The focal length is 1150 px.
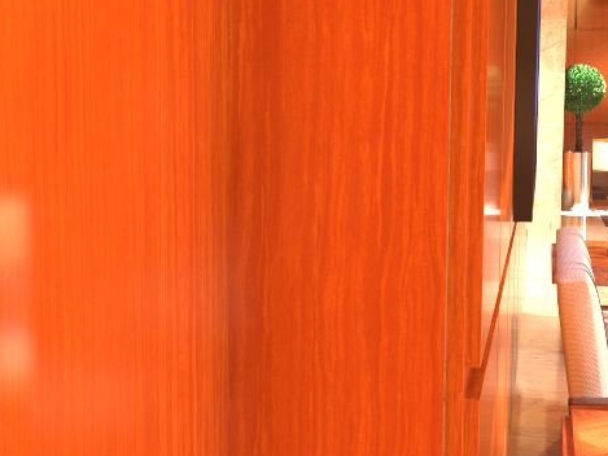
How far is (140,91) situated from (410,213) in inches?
20.0

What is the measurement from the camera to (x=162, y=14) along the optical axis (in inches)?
55.4

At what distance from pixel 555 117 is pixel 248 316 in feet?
40.5

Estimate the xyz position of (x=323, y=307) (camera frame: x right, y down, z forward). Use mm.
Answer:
(28, 119, 1721)

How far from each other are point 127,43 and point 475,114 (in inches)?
24.7

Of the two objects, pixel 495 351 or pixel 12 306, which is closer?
pixel 12 306

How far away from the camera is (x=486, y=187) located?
5.91ft

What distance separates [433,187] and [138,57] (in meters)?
0.53

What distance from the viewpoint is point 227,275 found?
5.71 feet

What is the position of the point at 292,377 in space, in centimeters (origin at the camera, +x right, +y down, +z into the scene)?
(-2, 23, 174)

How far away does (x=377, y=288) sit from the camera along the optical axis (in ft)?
5.58

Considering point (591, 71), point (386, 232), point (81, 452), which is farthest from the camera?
point (591, 71)

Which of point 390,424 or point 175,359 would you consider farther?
point 390,424

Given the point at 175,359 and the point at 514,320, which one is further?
the point at 514,320

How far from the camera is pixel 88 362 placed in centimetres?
120

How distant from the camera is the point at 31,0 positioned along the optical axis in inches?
40.8

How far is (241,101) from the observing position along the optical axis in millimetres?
1712

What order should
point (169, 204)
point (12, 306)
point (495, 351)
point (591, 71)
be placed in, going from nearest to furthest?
point (12, 306)
point (169, 204)
point (495, 351)
point (591, 71)

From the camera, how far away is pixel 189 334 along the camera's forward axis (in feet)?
5.10

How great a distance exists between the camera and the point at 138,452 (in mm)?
1358

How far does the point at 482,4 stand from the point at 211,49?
403 millimetres

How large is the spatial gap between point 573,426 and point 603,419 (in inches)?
5.2

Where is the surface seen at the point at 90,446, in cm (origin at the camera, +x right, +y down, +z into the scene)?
(-23, 23, 120)
